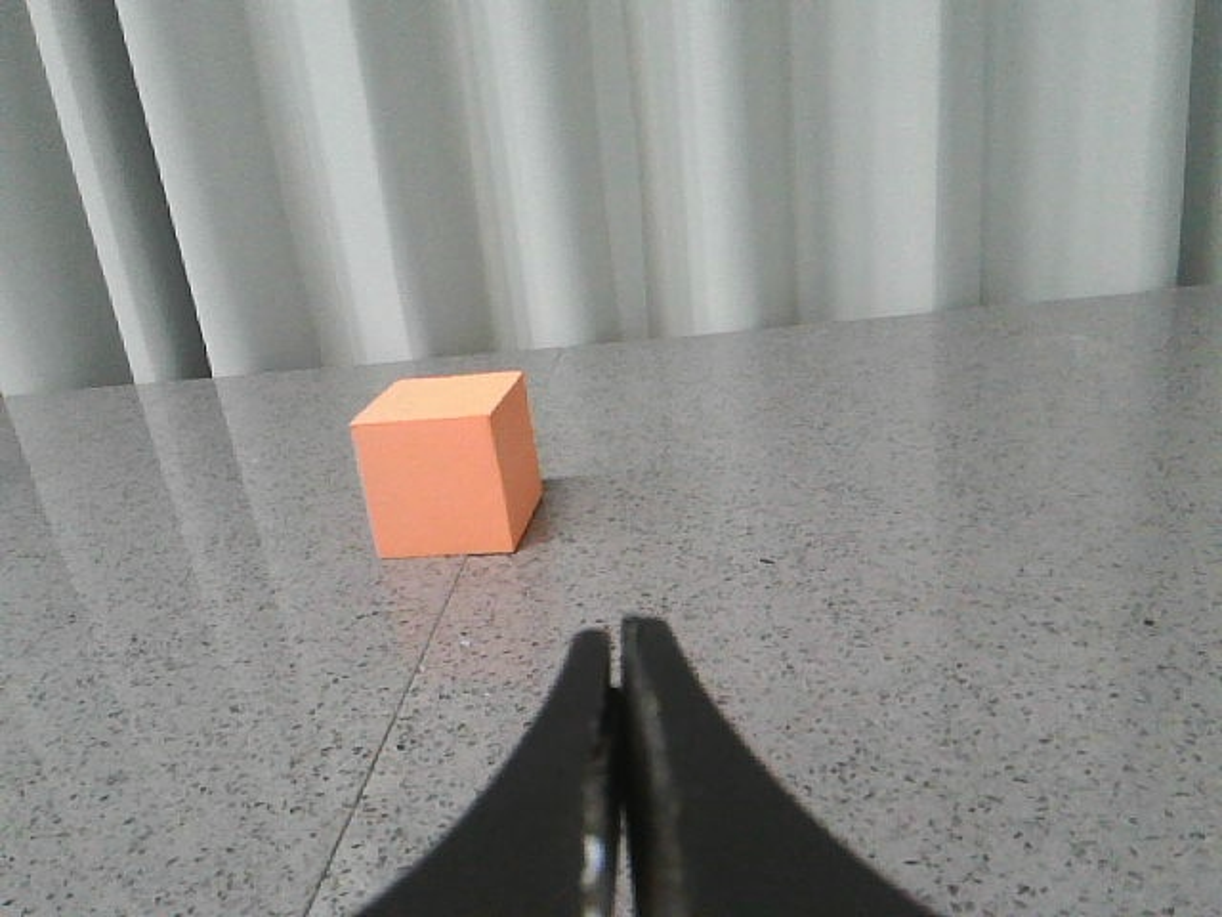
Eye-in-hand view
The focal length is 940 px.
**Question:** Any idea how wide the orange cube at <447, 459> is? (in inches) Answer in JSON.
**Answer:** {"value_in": 3.2}

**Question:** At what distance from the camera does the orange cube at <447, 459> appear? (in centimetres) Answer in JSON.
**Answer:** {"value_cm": 38.5}

